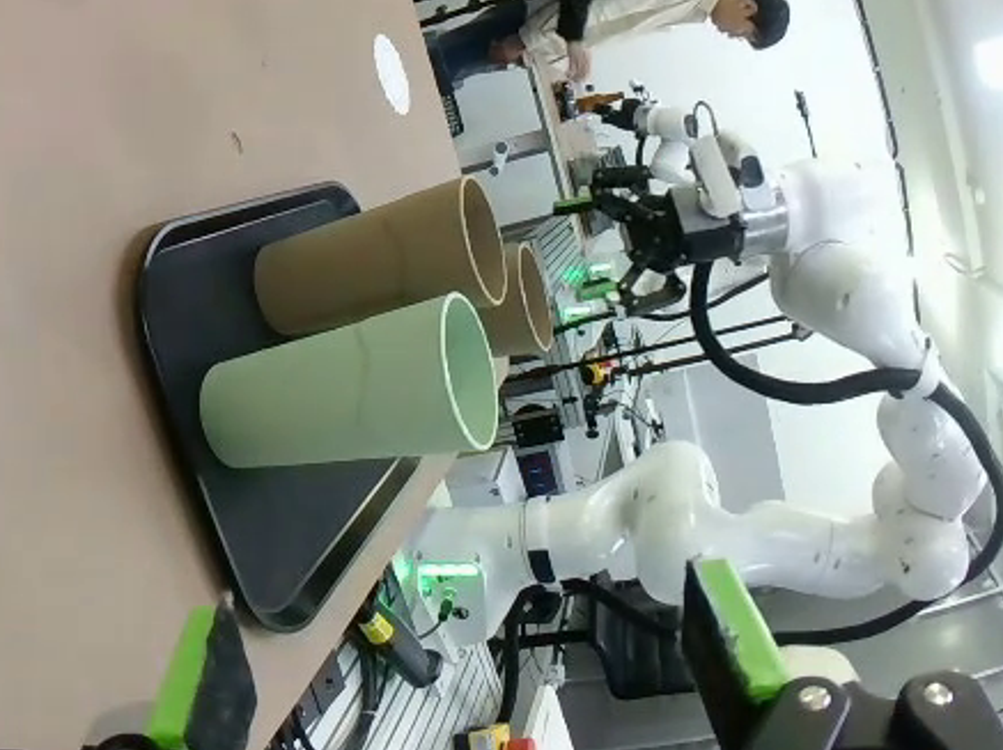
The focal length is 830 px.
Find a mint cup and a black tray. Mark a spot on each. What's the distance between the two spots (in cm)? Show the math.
Mint cup: pixel (393, 384), depth ≈ 40.5 cm
Black tray: pixel (290, 526), depth ≈ 52.8 cm
Difference in the image plane ≈ 13.6 cm
Depth difference = 52.8 − 40.5 = 12.3 cm
Straight-line distance = √(difference in the image plane² + depth difference²) = √(13.6² + 12.3²) = 18.3 cm
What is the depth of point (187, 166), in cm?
51.0
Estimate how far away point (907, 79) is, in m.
4.098
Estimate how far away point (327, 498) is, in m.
0.594
